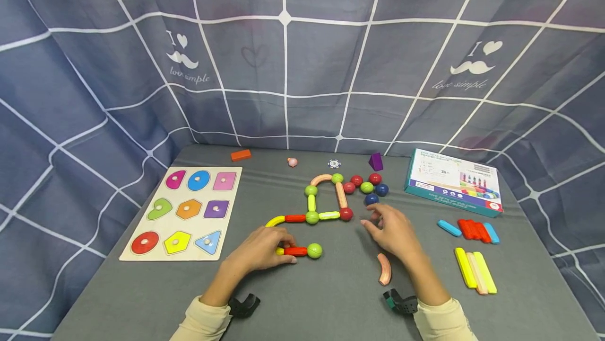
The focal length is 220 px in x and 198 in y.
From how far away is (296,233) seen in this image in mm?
531

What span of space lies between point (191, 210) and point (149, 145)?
247mm

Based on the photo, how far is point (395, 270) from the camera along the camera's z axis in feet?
1.54

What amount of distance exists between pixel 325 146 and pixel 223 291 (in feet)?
1.64

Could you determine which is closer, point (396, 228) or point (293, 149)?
point (396, 228)

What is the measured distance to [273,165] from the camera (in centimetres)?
67.5

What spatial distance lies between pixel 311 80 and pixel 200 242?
1.593 feet

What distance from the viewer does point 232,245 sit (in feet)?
1.67

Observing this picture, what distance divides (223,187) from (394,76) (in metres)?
0.53

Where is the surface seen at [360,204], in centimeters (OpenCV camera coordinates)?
(14.7, 10.2, 58.2)

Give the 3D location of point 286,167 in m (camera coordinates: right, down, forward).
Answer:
(-0.057, -0.009, 0.665)

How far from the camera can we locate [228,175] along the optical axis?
2.110ft

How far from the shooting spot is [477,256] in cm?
47.9

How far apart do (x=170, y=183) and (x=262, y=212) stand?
11.56 inches

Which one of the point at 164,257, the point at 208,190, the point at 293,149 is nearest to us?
the point at 164,257

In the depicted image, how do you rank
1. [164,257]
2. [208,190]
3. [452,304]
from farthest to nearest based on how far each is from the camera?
[208,190], [164,257], [452,304]

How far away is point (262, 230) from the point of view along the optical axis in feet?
1.50

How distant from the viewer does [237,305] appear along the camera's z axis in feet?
1.29

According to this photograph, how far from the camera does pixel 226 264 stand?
0.39 m

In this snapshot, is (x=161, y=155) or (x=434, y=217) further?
(x=161, y=155)

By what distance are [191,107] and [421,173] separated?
0.67 m

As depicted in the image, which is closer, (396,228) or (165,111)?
(396,228)

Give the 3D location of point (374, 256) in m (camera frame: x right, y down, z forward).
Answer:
(0.155, 0.214, 0.492)
